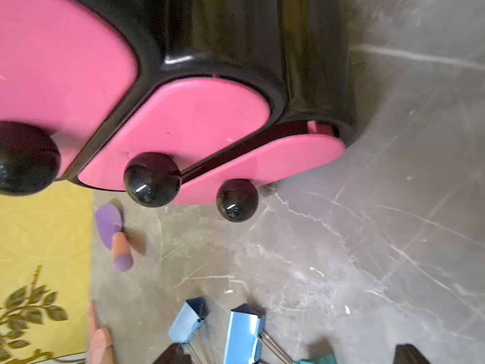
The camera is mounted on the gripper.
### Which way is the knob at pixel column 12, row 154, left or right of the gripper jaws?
left

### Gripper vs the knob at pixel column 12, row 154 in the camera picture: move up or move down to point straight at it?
up

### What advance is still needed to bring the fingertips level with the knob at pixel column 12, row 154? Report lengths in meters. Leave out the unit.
0.045

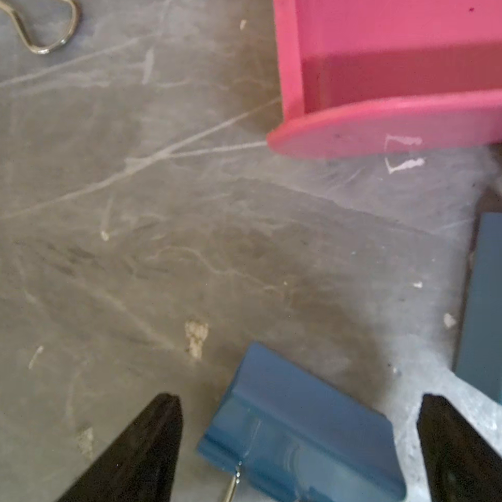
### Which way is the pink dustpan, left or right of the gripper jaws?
right

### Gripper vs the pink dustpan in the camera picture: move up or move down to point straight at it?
up

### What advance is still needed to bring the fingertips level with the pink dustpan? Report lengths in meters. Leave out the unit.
0.063

